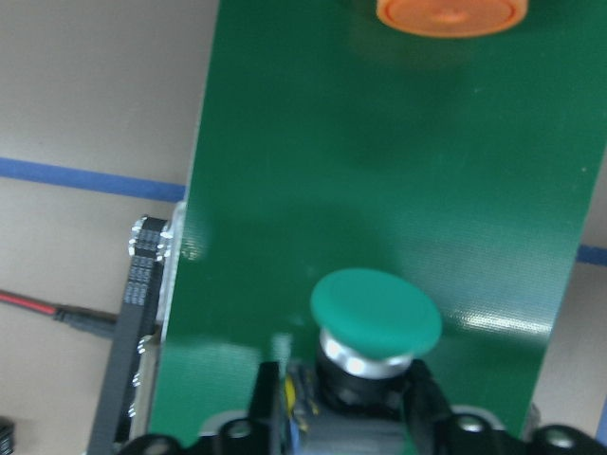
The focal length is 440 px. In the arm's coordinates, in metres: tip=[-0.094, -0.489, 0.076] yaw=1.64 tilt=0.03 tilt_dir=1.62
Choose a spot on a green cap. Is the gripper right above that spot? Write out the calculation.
Green cap: pixel (377, 311)
Spot straight below the gripper: (340, 386)
Error right in the image ≈ 0.010 m
Error up in the image ≈ 0.032 m
Image right, in the arm's axes = (cos(yaw), sin(yaw)) = (cos(1.64), sin(1.64)) = (-0.069, 0.998)
Image up, in the arm's axes = (-sin(yaw), cos(yaw)) = (-0.998, -0.069)
Move = error right · image right + error up · image up = 0.010 · (-0.069, 0.998) + 0.032 · (-0.998, -0.069) = (-0.033, 0.008) m
Target = tip + move = (-0.094, -0.489) + (-0.033, 0.008) = (-0.127, -0.481) m
Distance to move = √((-0.033)² + 0.008²) = 0.034 m
Lined up (within 0.02 m)? 0.034 ≥ 0.02, so no
